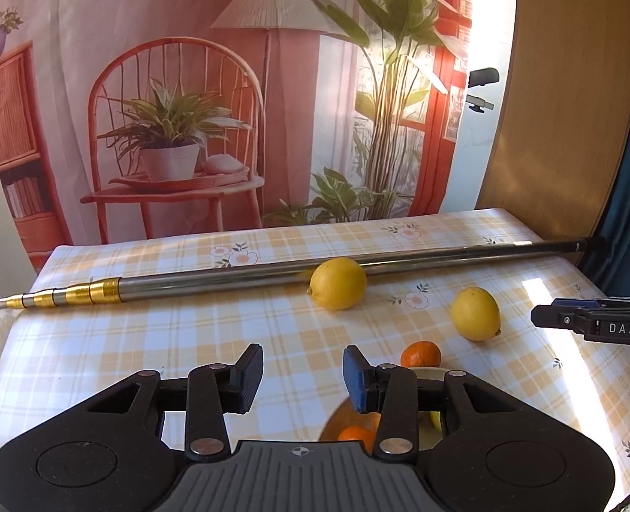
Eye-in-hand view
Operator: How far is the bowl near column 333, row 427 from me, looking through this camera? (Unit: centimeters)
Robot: 21.4 centimeters.
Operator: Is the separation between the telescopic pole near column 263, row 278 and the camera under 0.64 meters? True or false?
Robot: True.
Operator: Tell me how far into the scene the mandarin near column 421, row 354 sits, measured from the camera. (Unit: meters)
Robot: Around 0.272 meters.
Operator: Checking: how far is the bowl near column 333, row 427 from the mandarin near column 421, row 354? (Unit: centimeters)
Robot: Looks like 10.8 centimeters.
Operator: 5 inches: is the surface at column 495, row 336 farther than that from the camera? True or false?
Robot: True.
